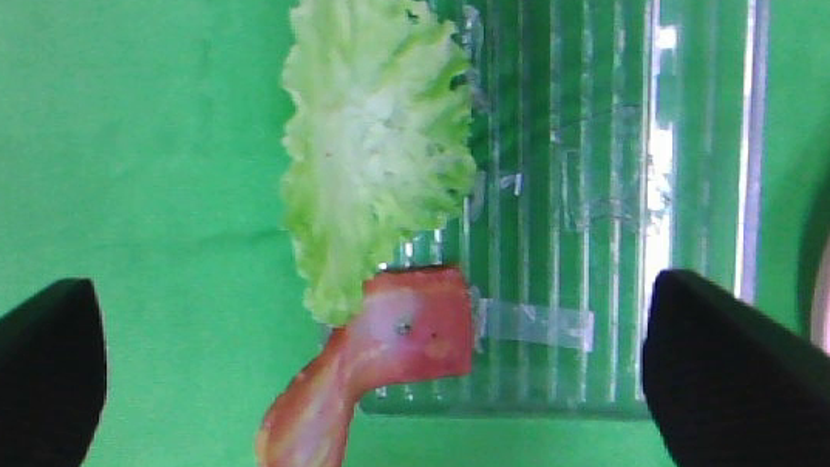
Could you tell me how far to the left or right the lettuce @ (380, 170) is from the fingers?
right: 0.2 inches
After going 9 inches forward, am I still short of the lettuce @ (380, 170)?
no
